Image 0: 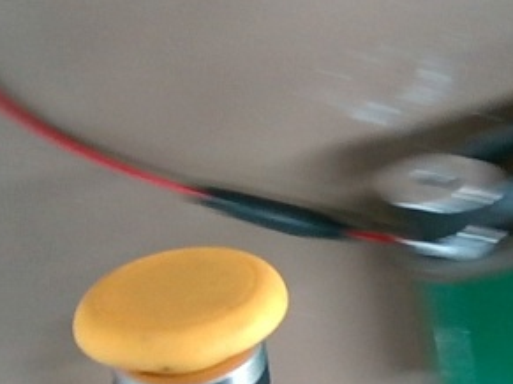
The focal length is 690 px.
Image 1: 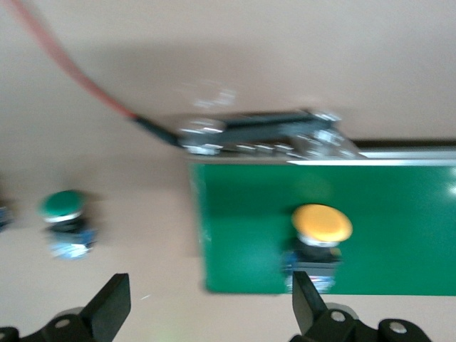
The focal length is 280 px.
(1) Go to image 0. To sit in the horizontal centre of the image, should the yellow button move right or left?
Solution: Right
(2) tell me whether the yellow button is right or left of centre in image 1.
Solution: Right
